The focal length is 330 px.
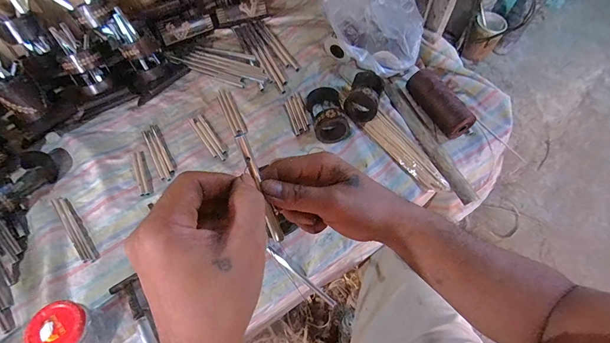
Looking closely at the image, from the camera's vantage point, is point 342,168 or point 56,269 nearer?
point 342,168

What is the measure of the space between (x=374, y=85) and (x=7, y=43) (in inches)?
29.12

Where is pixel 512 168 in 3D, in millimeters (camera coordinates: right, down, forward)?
(671, -10, 1070)

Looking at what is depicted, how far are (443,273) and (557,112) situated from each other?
3.465ft

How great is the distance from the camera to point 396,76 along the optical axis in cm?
75.5

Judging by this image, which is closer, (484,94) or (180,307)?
(180,307)

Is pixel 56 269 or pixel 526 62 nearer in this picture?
pixel 56 269

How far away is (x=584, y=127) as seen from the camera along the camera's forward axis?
3.513 ft

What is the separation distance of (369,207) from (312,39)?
24.65 inches

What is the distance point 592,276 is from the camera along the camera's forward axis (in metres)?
0.953

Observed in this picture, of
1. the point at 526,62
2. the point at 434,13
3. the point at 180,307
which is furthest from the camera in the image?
the point at 526,62

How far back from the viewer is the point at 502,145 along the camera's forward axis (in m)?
0.673

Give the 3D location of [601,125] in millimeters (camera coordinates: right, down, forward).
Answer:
(966, -149, 1078)

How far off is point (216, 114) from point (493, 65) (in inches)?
35.38

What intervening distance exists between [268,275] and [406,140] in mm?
369

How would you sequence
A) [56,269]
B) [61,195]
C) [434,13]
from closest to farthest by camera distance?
[56,269]
[61,195]
[434,13]

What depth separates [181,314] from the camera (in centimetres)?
18.3

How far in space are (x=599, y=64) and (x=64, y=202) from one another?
5.138ft

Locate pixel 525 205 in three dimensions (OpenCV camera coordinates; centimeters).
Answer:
(69.6, 10.7, 104.2)

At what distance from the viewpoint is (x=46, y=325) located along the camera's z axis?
403 mm

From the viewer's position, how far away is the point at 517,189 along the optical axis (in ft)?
3.464

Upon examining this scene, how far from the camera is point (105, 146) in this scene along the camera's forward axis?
25.40 inches

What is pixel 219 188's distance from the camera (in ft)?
0.738
